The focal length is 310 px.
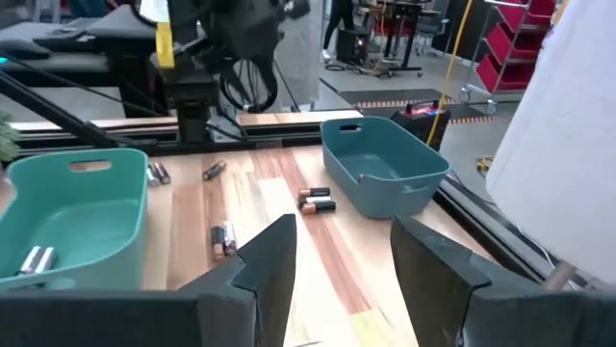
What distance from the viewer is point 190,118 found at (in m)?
0.542

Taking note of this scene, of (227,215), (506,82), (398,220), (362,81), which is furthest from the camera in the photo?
(362,81)

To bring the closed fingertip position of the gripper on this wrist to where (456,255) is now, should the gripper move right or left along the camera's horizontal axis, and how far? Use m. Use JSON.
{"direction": "right", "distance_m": 0.023}

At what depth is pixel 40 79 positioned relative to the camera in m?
0.718

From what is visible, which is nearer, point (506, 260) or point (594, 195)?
point (594, 195)

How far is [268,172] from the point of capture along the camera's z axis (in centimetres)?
54.0

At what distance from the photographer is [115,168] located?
0.409 metres

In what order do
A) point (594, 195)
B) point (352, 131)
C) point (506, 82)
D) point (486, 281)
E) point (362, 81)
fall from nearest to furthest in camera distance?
point (486, 281) < point (594, 195) < point (352, 131) < point (506, 82) < point (362, 81)

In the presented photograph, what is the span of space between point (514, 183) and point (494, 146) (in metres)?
3.020

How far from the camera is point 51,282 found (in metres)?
0.256

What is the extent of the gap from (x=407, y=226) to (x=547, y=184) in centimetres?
13.5

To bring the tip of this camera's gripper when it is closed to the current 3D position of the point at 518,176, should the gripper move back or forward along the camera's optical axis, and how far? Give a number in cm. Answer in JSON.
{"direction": "forward", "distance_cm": 8.5}

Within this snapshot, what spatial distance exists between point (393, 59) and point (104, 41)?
4.568 metres

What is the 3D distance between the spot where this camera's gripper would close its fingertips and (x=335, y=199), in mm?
383

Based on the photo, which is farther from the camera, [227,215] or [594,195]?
[227,215]

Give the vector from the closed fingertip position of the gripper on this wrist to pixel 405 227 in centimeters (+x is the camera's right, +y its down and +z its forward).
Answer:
(1.7, -0.3, -1.9)

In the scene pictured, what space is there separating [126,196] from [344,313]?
12.89 inches

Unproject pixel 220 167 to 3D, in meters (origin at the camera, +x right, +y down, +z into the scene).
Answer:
(-0.154, -0.014, 0.526)

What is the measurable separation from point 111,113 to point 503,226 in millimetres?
941

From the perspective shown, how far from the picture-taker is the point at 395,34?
4356 mm

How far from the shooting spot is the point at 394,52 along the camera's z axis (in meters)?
4.712

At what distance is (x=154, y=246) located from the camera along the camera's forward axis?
37.6cm

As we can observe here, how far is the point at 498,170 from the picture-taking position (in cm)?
21.7

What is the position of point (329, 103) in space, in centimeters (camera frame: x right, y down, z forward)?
(19.1, -76.4, 332.6)

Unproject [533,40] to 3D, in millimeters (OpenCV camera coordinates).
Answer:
(2339, -1425, 3244)

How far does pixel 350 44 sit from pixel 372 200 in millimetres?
4471

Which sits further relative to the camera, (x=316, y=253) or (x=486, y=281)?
(x=316, y=253)
